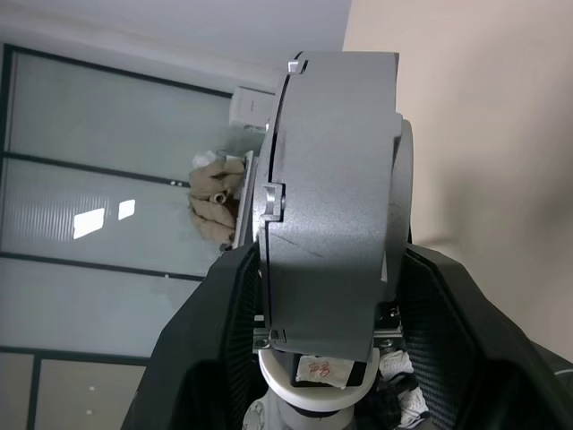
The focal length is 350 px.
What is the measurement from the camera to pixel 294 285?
8.4 cm

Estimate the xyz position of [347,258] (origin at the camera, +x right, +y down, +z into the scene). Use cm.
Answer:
(1.5, 1.0, 7.8)

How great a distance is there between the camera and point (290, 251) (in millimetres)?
82

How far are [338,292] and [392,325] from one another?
3.9 centimetres

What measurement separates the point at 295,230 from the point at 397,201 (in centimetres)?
2.4

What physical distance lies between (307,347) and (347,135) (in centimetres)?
5.6

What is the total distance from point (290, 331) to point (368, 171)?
0.046m

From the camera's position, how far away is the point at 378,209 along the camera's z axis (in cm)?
7.6

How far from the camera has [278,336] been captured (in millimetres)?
95

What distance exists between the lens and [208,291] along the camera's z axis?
0.072m

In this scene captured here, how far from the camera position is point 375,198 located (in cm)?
7.6

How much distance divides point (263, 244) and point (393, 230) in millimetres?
30

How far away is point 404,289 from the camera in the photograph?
0.297ft

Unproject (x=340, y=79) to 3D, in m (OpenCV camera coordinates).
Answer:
(0.015, -0.035, 0.092)

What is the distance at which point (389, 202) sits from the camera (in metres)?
0.080

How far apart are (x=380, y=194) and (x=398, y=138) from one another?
0.051ft

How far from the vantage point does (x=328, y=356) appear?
0.097 m

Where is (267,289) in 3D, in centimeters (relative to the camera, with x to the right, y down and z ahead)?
(-0.4, 1.8, 8.7)
